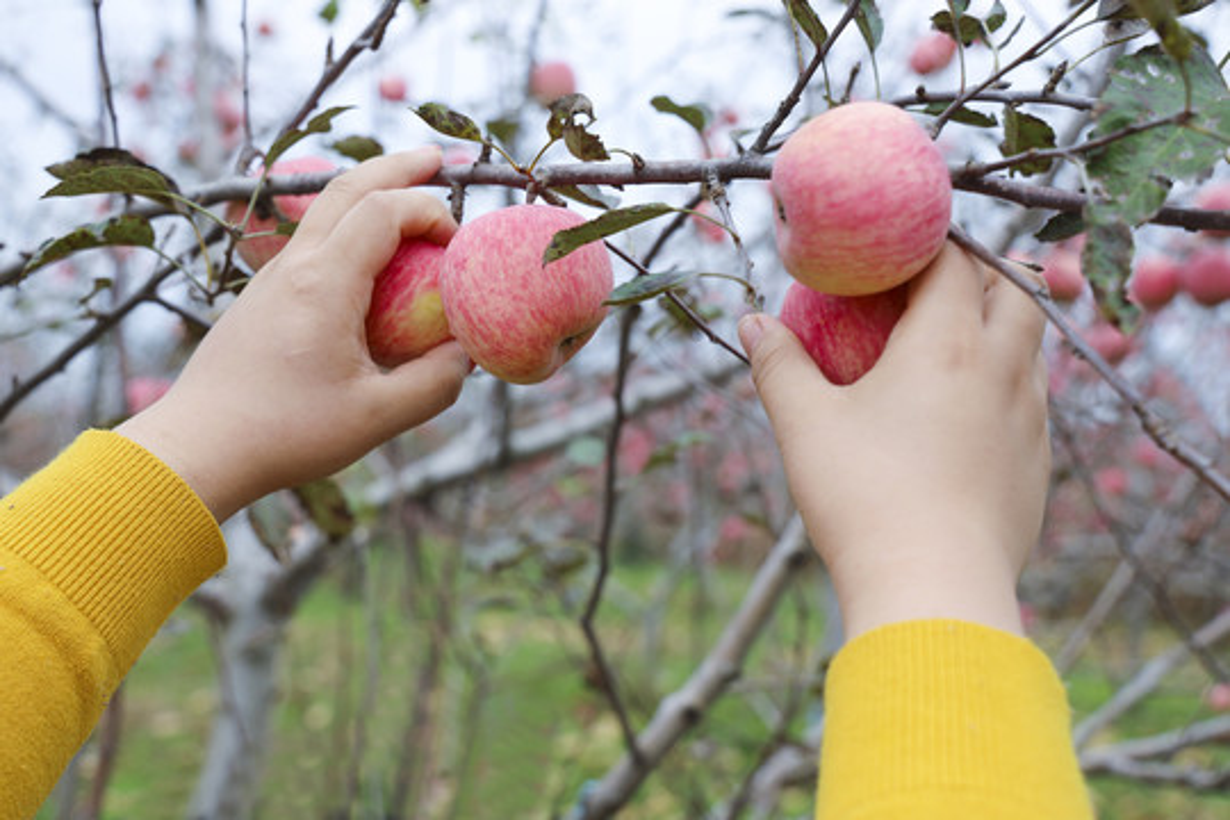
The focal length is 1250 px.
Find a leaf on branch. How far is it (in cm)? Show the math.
Pixel: (112, 176)
Endpoints: (48, 169), (178, 187)
Span in the image = √((178 − 48)² + (187 − 169)²) = 131 px
Physical span ≈ 5.7 cm
Distance = focal length × physical span ÷ span in the image = 1250 × 5.7 ÷ 131 = 54.4 cm
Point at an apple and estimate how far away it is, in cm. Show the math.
Pixel: (859, 199)
Endpoints: (834, 292), (884, 103)
Span in the image = √((884 − 834)² + (292 − 103)²) = 196 px
Physical span ≈ 7.0 cm
Distance = focal length × physical span ÷ span in the image = 1250 × 7.0 ÷ 196 = 44.6 cm
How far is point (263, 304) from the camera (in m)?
0.507
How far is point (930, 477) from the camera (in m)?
0.418
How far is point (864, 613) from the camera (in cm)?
41.2
